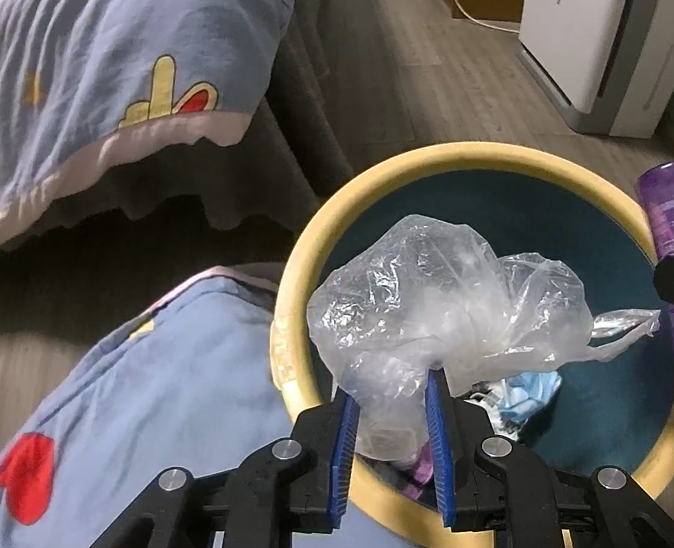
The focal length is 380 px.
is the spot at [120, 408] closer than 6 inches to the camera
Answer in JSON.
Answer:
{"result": false}
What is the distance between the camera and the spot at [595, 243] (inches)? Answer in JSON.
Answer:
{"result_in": 9}
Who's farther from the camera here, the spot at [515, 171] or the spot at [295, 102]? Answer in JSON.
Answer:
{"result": "spot at [295, 102]"}
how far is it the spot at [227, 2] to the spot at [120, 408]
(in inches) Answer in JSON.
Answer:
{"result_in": 10}
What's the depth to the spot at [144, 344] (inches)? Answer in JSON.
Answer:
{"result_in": 9}
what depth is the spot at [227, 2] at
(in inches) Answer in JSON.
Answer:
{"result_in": 7}
